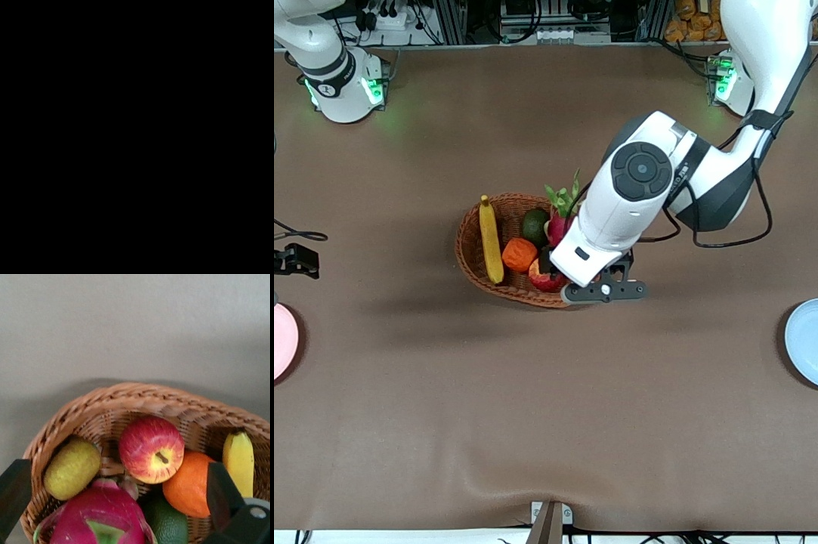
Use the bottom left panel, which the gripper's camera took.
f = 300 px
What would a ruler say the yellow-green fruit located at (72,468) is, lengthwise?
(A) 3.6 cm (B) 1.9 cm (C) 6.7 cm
C

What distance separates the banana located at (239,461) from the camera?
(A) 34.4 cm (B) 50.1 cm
A

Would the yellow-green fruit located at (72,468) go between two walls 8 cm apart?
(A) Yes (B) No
A

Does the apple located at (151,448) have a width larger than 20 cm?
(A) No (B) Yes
A

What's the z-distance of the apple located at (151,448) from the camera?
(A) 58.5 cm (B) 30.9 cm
B

